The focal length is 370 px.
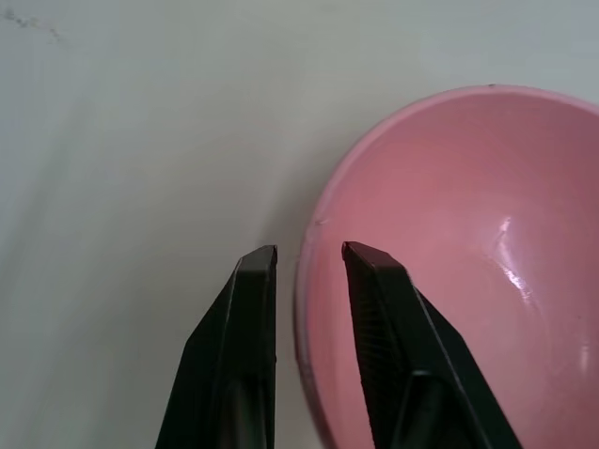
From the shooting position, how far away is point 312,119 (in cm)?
15.7

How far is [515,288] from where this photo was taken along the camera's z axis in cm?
13.7

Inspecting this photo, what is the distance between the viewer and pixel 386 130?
0.092 metres

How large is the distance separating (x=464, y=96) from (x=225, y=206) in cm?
9.0

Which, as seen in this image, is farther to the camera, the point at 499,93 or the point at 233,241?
the point at 233,241

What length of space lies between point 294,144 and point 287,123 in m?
0.010

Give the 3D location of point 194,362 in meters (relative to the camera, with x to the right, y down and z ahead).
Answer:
(-0.018, 0.024, 0.063)

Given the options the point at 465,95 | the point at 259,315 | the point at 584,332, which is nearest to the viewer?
the point at 259,315

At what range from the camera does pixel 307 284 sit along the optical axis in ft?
0.268

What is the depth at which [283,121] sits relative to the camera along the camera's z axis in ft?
0.512

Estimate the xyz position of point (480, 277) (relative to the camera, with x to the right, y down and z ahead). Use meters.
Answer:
(0.066, 0.019, 0.136)

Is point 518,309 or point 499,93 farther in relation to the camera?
point 518,309

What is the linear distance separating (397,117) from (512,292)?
8.6cm

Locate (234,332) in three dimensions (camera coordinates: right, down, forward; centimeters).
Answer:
(-1.1, 1.9, 6.5)

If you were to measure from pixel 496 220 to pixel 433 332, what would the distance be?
0.279ft

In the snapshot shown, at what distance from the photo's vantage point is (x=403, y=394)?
6.0 centimetres

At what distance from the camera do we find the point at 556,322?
0.437ft

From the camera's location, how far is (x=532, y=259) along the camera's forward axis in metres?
0.135

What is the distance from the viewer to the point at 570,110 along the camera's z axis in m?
0.104

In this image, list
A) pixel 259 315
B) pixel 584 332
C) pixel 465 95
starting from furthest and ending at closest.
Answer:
pixel 584 332 > pixel 465 95 > pixel 259 315

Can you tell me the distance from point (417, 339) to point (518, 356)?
93 mm

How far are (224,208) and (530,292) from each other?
119mm
